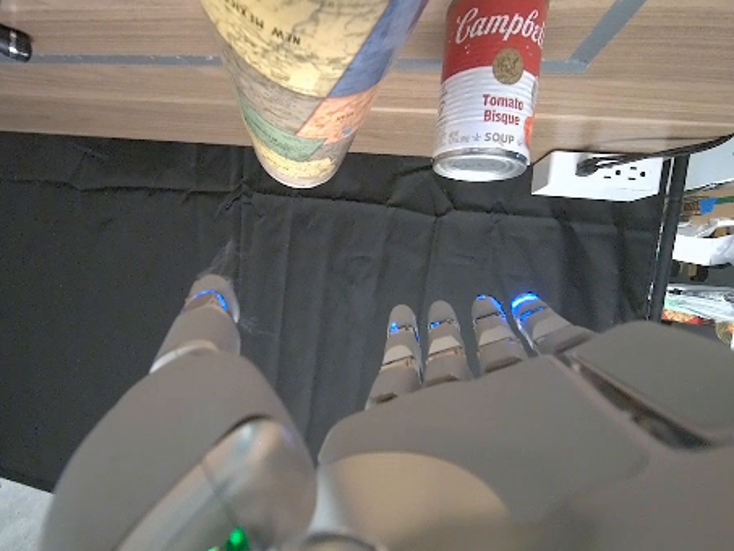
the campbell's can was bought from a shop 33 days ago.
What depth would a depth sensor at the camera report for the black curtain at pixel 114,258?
~0.798 m
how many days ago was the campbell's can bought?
it was bought 33 days ago.
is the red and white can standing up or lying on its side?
standing upright
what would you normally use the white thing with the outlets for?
it's for plugging in electrical devices to give them power.
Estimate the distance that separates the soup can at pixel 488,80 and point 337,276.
~0.527 m
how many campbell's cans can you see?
just one
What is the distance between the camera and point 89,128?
~0.610 m
